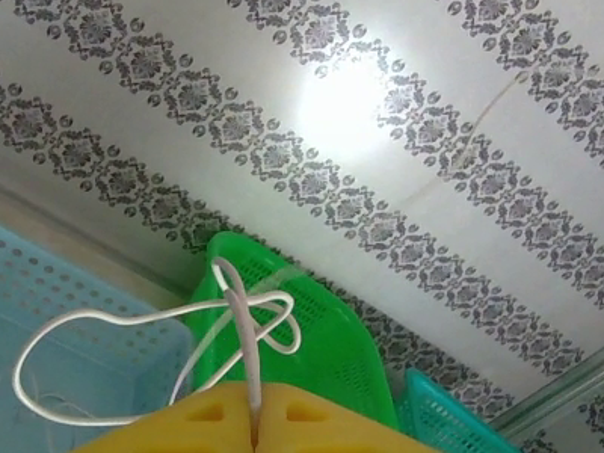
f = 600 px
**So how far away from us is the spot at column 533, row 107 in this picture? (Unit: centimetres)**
69.1 centimetres

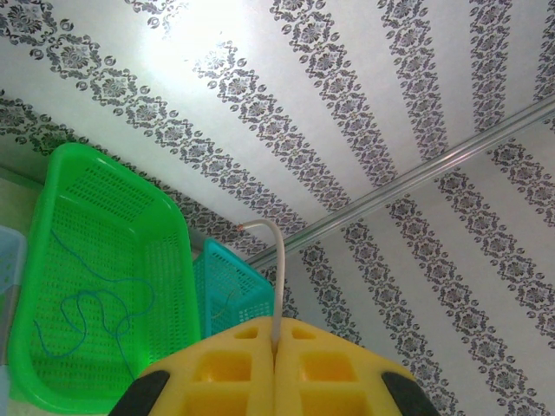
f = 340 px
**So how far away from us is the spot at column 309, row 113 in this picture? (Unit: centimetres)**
62.5 centimetres

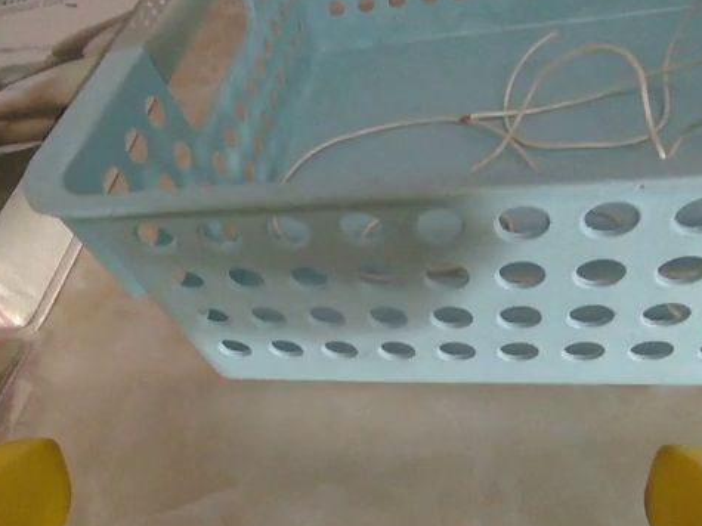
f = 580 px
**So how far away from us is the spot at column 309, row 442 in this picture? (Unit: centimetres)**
16.1 centimetres

